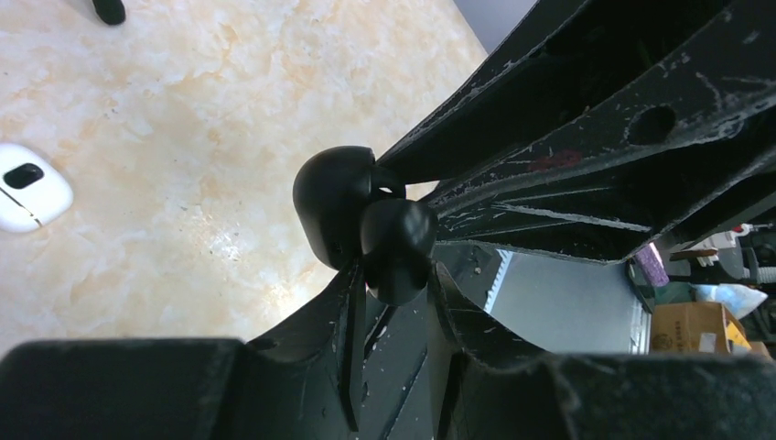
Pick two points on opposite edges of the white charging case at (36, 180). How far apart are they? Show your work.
Actual size: about 4.7 cm
Endpoints: (36, 155), (36, 228)
Size in pixels = 228 - 155 = 73 px
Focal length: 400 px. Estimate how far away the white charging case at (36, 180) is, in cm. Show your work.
Depth = focal length * actual size / size in pixels = 400 * 4.7 / 73 = 25.8 cm
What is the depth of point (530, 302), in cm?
59.6
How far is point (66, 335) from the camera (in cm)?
25.2
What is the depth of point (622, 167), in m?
0.113
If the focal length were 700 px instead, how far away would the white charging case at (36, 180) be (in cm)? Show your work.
Depth = focal length * actual size / size in pixels = 700 * 4.7 / 73 = 45.1 cm
